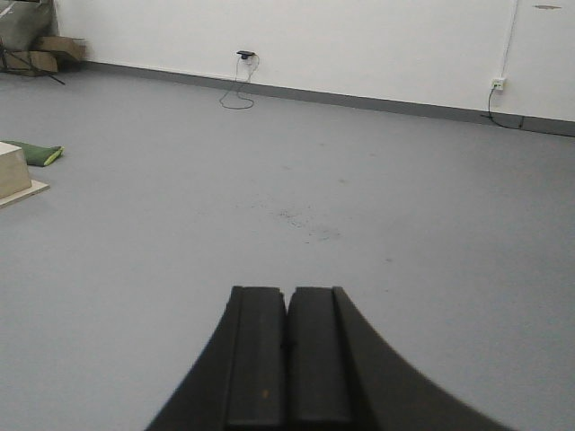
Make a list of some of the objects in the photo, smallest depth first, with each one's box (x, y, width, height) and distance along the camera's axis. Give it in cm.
1. wooden board: [0, 180, 49, 28]; 226.3 cm
2. green cushion: [3, 140, 61, 27]; 256.2 cm
3. white power outlet: [491, 77, 15, 15]; 308.0 cm

